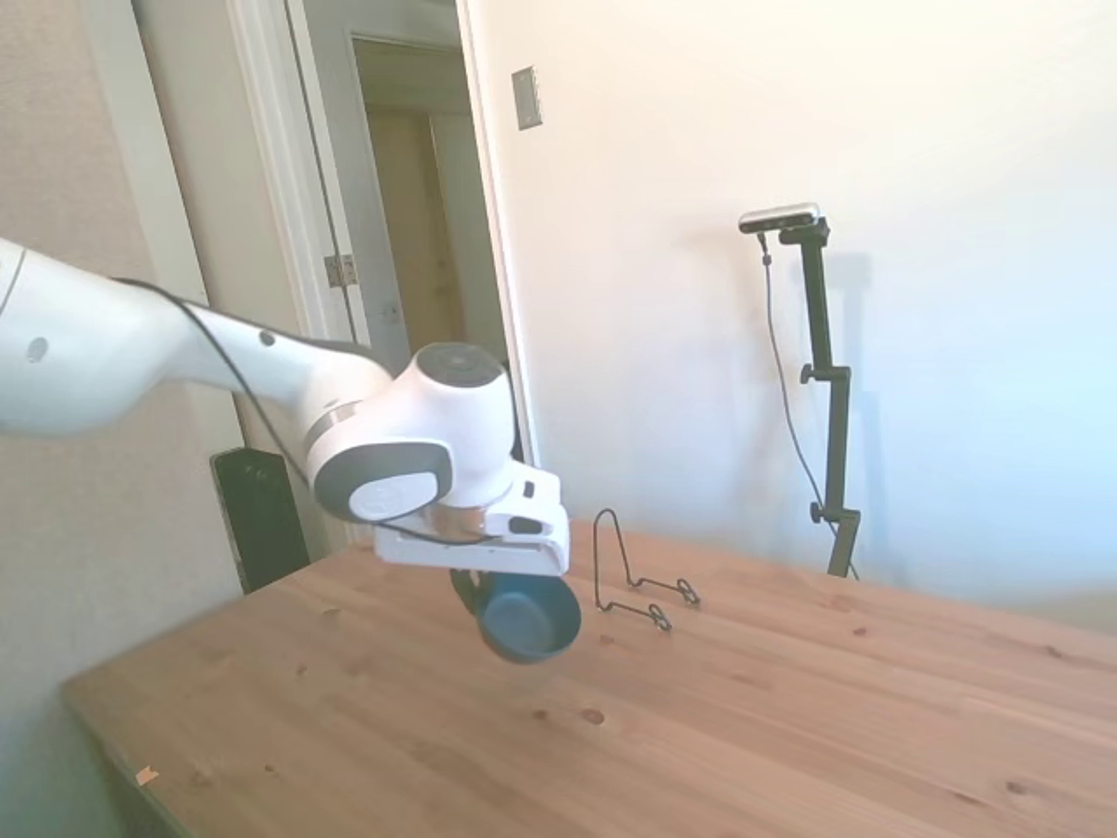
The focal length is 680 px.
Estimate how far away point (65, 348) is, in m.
0.386
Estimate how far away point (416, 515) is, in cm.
66.2
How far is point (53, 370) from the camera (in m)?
0.384
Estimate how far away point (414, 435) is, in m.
0.541
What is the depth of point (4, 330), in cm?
36.7
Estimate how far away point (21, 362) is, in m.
0.374
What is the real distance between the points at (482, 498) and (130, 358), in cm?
29.1
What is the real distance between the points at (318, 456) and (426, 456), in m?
0.083
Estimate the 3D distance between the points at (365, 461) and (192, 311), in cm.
16.7
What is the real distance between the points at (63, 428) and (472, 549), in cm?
36.8
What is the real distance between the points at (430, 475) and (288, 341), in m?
0.171
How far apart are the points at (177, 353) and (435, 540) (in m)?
0.298
